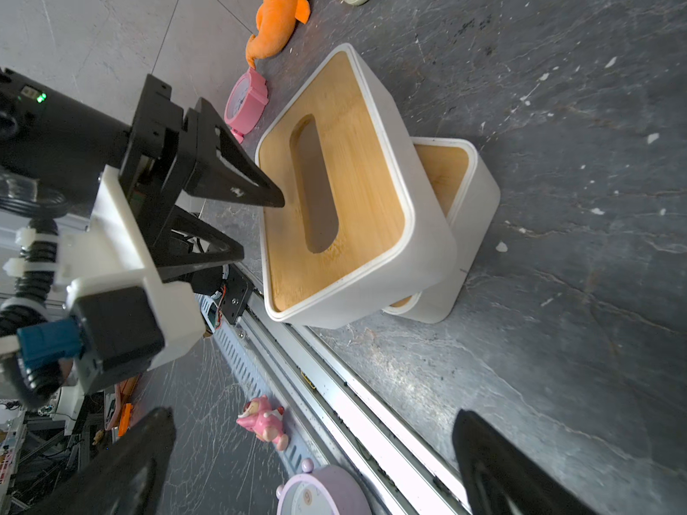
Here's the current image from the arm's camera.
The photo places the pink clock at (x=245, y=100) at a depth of 54.4 cm.
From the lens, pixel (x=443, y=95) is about 29.7 cm away.
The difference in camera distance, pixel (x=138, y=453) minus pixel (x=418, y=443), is -15.8 cm.
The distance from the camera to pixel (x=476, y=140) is 26.3 cm.
